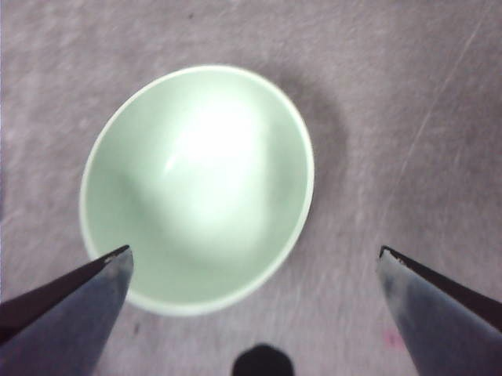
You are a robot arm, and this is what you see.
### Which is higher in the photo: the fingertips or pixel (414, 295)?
The fingertips.

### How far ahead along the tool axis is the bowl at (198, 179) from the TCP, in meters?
Roughly 0.122 meters.

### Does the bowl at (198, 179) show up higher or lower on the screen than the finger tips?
Higher.

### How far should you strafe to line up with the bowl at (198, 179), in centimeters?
4.2 centimeters to the left.

